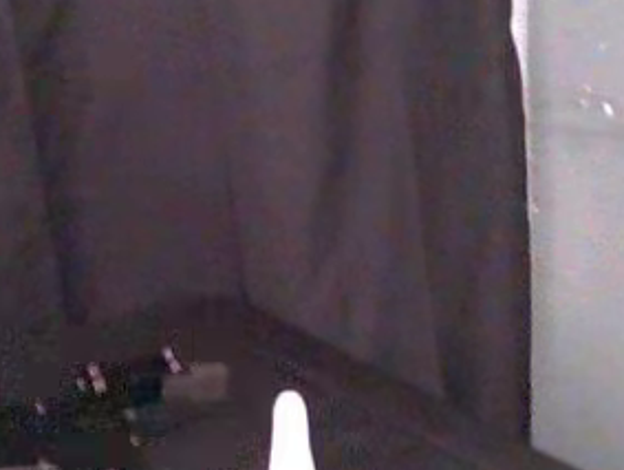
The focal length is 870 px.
[request] Ranking point (x=300, y=252) and point (x=371, y=446) by distance from the camera, which comes out farther?
[reply] Point (x=300, y=252).
[request] At what distance from the camera does point (x=20, y=197) appear?
[reply] 81.1cm.
[request] For point (x=170, y=204) and point (x=5, y=14), which is farther from the camera?
[reply] Point (x=170, y=204).
[request] At what distance from the camera does point (x=481, y=226) appear?
[reply] 93.0cm.
[request] Checking: how far is point (x=7, y=153) from my camera right now?
[reply] 79.2cm.
[request] What's the length of the vector from point (x=481, y=226) to point (x=20, y=197)?
[reply] 47.1cm.
